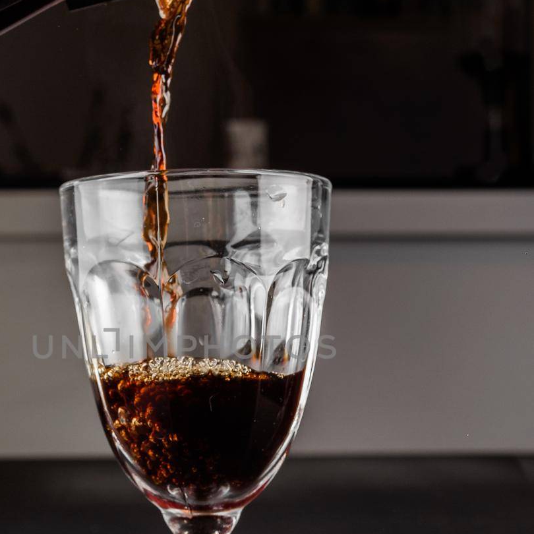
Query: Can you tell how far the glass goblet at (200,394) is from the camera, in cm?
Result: 53.6 cm.
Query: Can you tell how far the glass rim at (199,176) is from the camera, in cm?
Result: 53.2 cm.
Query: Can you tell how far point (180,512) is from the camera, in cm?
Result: 54.6 cm.
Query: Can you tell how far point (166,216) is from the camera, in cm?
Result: 53.7 cm.
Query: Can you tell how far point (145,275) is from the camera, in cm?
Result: 54.2 cm.
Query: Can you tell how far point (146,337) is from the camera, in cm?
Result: 54.3 cm.
